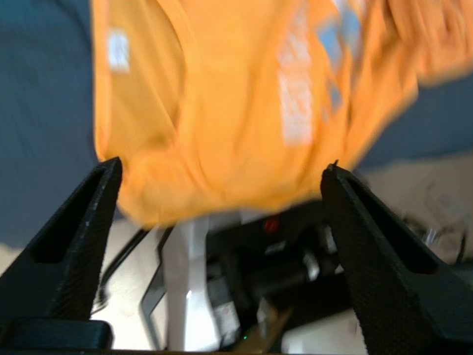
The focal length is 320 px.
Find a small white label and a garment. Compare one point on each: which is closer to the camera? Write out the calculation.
Small white label: at (118, 38), depth ≈ 23.7 cm
Garment: at (253, 89), depth ≈ 26.5 cm
Depths: 23.7 < 26.5
Closer to the camera: small white label
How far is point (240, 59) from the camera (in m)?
0.259
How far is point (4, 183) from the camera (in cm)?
25.2
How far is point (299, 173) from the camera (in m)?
0.291
